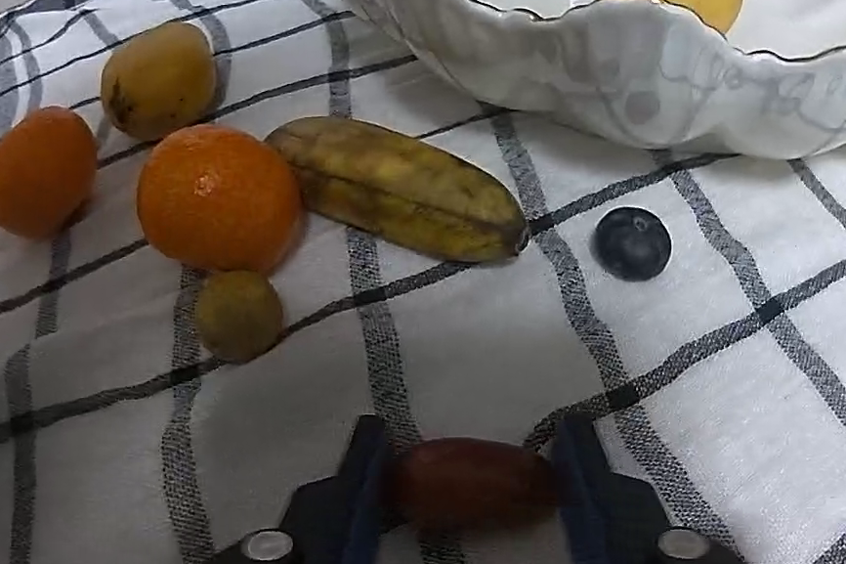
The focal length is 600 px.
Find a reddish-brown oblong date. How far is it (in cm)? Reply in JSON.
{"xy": [444, 485], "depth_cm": 10.8}
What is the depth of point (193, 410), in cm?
13.5
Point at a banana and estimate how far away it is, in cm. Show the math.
Position in the image: (378, 180)
Edge pixels: (378, 235), (416, 139)
Apparent span = sqrt((416 - 378)^2 + (235 - 139)^2) = 103 px
Actual span: about 2.8 cm
Depth = focal length * actual span / apparent span = 600 * 2.8 / 103 = 16.3 cm
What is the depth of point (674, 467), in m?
0.124
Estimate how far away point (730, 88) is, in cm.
13.1
